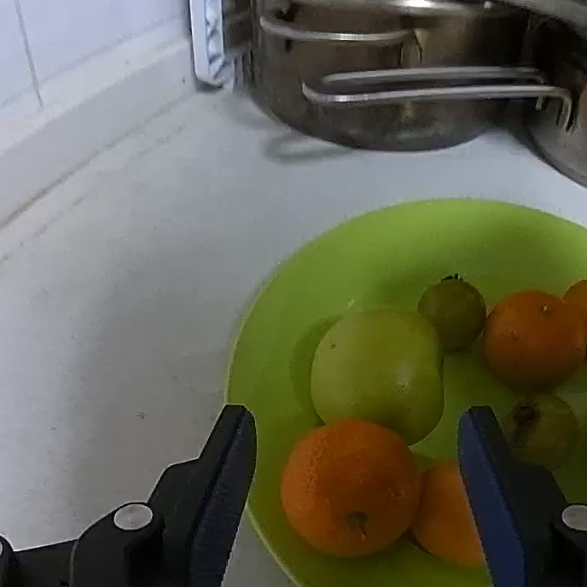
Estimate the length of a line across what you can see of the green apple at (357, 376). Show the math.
True size ~ 4.4 cm
Endpoints: (310, 376), (441, 376)
Size in the image = 441 - 310 = 131 px
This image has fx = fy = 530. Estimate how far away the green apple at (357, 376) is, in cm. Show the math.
Distance = focal length * true size / size in the image = 530 * 4.4 / 131 = 17.8 cm
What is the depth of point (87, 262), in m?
0.25
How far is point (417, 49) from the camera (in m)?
0.27
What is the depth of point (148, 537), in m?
0.07
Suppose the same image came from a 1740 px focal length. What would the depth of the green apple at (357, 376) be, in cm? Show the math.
Distance = focal length * true size / size in the image = 1740 * 4.4 / 131 = 58.4 cm
